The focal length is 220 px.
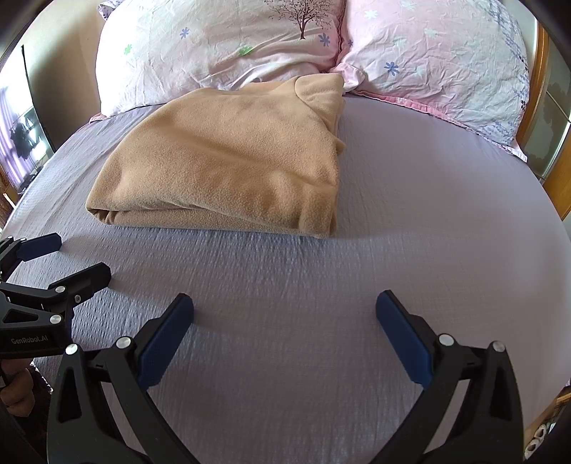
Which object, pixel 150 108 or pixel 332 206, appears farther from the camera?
pixel 150 108

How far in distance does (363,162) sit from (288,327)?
0.529ft

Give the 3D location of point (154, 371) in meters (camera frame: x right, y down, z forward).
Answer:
(-0.050, 0.053, 0.060)

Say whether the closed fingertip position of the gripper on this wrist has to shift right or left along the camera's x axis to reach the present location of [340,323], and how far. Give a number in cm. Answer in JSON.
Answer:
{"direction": "right", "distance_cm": 2.9}

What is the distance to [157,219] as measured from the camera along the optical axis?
14.2 centimetres

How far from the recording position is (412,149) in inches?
8.46

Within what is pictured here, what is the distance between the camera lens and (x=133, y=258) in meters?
0.132

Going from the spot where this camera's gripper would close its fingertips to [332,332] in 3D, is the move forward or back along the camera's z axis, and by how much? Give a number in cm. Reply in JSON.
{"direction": "back", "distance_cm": 2.3}

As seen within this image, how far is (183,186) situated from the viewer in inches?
4.32

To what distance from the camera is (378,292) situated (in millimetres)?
119

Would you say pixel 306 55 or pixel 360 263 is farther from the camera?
pixel 306 55

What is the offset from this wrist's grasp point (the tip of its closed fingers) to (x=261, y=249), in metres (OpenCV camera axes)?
(-0.016, -0.026, 0.008)

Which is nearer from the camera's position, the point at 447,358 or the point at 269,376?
the point at 447,358

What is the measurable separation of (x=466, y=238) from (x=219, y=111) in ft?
0.779

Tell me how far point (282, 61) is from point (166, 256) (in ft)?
1.064

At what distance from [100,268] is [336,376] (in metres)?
0.160

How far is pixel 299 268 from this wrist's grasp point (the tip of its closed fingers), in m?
0.017

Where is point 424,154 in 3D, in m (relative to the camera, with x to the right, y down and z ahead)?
(0.165, -0.091, 0.211)

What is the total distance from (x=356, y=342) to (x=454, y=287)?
8.3 cm

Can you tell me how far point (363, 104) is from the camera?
0.294 m

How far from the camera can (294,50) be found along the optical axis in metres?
0.264

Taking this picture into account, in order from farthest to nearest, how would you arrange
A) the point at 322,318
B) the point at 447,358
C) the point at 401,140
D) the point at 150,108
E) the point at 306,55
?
1. the point at 150,108
2. the point at 306,55
3. the point at 401,140
4. the point at 322,318
5. the point at 447,358

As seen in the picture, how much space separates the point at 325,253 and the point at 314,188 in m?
0.044

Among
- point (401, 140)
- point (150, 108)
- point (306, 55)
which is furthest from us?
point (150, 108)

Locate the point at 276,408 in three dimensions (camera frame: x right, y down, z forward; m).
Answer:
(-0.004, 0.086, 0.082)

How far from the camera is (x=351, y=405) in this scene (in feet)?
0.266

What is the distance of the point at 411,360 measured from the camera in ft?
0.218
